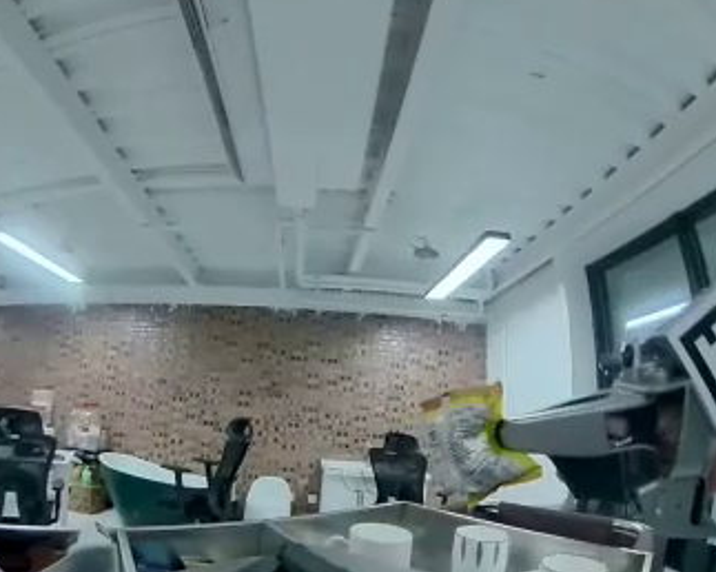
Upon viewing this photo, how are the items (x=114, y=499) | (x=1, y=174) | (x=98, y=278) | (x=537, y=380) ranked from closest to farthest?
1. (x=1, y=174)
2. (x=114, y=499)
3. (x=537, y=380)
4. (x=98, y=278)

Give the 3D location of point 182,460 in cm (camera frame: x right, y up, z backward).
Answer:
(-179.0, -175.3, -280.0)

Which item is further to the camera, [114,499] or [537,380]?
[537,380]

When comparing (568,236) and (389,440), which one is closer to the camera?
(389,440)

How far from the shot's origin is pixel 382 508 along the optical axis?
0.564 meters

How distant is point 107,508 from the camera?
7.427 ft

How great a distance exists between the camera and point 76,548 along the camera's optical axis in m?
0.167

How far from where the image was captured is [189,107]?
69.41 inches

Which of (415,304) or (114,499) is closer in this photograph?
(114,499)

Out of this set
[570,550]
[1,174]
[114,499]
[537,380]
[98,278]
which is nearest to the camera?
[570,550]

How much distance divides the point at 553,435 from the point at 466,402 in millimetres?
63

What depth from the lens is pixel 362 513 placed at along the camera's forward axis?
1.722 feet

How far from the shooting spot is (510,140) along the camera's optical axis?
214.3 cm

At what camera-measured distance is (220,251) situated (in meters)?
3.334

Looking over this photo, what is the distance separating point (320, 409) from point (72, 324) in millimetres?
3156

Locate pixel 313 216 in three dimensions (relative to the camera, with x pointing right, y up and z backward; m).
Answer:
(-0.354, 0.588, -2.868)

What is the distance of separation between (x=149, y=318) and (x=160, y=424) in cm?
124.6

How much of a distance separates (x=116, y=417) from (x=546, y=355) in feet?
14.425

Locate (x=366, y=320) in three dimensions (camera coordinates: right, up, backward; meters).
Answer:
(0.105, -0.380, -3.844)

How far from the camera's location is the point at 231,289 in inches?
139.27

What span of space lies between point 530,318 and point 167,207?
11.312ft

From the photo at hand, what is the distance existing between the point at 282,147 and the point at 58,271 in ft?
8.318

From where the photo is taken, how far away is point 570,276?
9.457 feet
